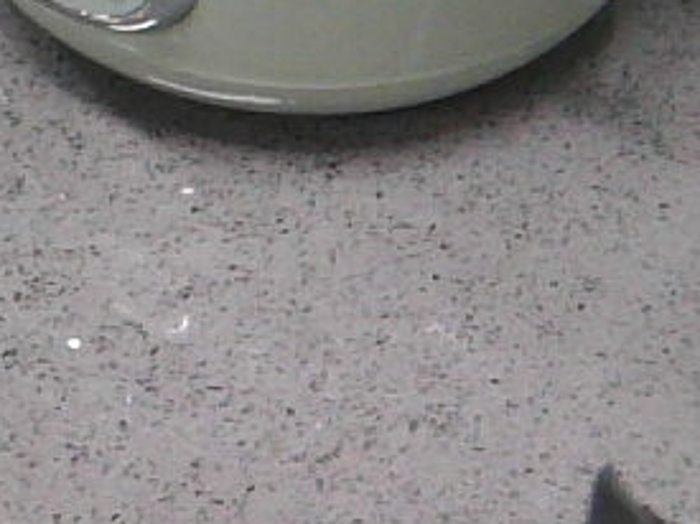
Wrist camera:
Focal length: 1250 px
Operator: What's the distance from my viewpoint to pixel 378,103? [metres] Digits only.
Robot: 0.379
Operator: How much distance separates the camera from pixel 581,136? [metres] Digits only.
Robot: 0.411
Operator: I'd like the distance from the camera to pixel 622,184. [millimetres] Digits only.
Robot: 400
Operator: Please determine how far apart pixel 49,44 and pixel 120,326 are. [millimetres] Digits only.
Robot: 115
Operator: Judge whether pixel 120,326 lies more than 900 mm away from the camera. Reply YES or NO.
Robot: NO
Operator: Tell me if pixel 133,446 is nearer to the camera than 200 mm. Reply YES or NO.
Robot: NO
